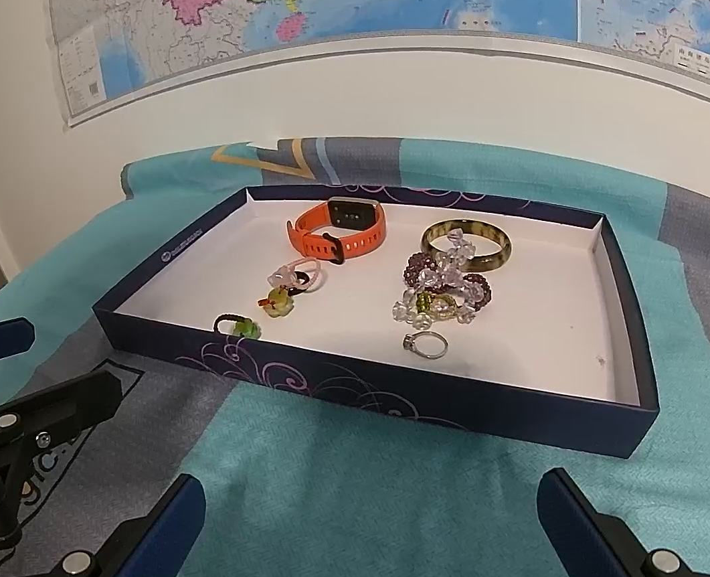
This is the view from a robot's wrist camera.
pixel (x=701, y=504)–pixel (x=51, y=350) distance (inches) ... 15.7
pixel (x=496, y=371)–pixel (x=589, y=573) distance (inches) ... 4.9
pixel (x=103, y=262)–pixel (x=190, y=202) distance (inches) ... 5.5
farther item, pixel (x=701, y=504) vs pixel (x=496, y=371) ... pixel (x=496, y=371)
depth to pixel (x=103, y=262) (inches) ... 14.1
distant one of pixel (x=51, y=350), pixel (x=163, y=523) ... pixel (x=51, y=350)
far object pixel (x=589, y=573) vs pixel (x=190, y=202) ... pixel (x=190, y=202)
